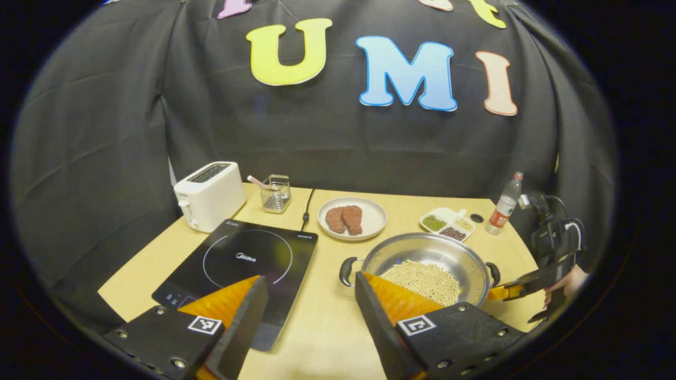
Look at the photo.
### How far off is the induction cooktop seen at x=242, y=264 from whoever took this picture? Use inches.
15.3

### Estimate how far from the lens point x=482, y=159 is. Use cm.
72.1

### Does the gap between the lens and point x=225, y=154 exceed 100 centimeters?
no

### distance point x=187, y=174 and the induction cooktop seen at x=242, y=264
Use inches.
32.7

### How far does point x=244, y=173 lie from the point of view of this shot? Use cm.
85.5

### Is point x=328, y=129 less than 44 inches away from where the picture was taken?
yes

